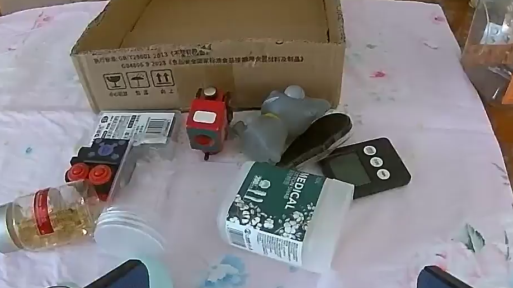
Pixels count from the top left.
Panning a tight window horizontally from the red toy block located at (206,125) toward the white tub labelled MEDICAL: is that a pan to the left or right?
Right.

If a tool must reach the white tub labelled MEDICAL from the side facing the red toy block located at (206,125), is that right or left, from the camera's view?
Left.

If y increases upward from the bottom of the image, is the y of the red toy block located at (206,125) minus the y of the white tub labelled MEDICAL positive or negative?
Positive.

